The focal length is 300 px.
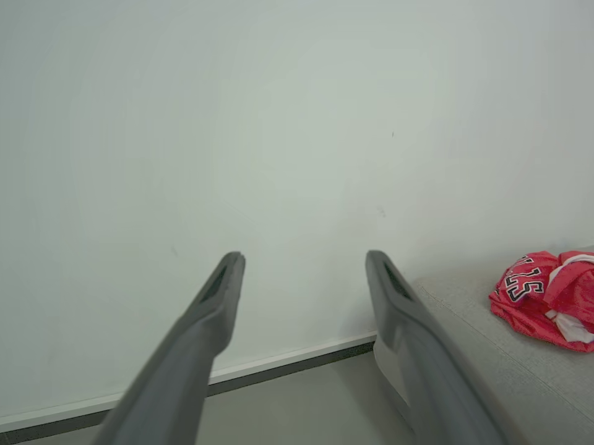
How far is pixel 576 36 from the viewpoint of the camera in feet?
2.371

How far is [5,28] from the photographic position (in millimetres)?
333

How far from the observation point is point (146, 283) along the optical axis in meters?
0.518

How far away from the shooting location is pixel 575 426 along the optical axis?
1.185 ft

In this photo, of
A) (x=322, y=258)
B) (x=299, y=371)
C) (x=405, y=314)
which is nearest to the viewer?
(x=405, y=314)

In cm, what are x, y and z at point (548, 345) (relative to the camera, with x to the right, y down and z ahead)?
(39.3, 19.2, 44.7)

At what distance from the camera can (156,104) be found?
0.427m

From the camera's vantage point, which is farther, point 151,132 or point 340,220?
point 340,220

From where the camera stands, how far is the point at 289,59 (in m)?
0.479

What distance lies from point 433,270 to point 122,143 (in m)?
0.801

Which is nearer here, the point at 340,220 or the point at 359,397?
the point at 340,220

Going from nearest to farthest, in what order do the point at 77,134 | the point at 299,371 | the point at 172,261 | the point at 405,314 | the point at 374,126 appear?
the point at 405,314, the point at 77,134, the point at 172,261, the point at 374,126, the point at 299,371

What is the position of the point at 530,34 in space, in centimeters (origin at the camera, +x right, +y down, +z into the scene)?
(52.0, -41.9, 66.0)

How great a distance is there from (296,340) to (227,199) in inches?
16.14

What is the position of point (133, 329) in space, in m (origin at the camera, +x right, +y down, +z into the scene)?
(-0.299, 0.196, 0.540)

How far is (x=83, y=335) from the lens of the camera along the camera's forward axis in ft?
1.656

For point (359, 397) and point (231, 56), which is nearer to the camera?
point (231, 56)

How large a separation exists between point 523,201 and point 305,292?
2.412 ft

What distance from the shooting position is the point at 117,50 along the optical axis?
15.23 inches

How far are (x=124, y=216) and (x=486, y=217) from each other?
0.899m

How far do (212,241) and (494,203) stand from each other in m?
0.772

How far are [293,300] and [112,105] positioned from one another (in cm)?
49.4

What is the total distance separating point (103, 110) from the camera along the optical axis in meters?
0.403
